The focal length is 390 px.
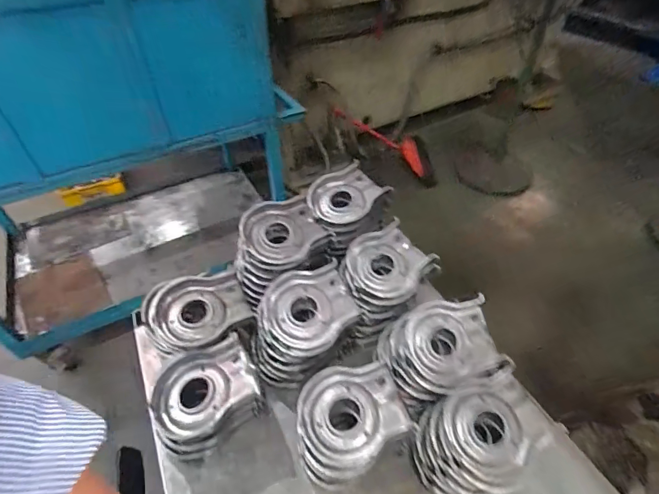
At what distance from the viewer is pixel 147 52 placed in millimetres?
995

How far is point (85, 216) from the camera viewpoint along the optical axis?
1740 millimetres

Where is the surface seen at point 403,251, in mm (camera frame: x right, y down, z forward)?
(117, 7, 611)

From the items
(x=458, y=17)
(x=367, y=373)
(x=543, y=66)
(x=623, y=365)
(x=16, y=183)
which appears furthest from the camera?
(x=543, y=66)

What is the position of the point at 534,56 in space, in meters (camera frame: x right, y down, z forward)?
(1.223, -1.138, 2.309)

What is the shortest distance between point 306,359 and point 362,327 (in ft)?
0.352

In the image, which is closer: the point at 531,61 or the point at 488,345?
the point at 488,345

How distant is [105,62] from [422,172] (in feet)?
5.038

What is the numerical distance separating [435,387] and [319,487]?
19.4cm

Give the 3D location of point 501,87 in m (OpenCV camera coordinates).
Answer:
(1.096, -1.015, 2.460)

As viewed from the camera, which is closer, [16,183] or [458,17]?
[16,183]

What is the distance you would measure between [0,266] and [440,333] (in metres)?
1.918

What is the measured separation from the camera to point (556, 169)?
2.028 metres

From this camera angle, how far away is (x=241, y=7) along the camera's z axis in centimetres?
97.7

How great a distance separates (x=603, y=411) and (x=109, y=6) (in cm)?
167.0

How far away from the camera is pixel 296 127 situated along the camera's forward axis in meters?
1.896

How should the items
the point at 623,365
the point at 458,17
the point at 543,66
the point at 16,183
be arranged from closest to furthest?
1. the point at 16,183
2. the point at 623,365
3. the point at 458,17
4. the point at 543,66

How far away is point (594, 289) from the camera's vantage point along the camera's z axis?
1.759m

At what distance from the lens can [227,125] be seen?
1209mm

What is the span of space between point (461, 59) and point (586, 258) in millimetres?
1282

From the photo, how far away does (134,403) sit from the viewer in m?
1.202

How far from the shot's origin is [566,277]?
5.992 feet

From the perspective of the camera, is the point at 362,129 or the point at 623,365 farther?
the point at 362,129
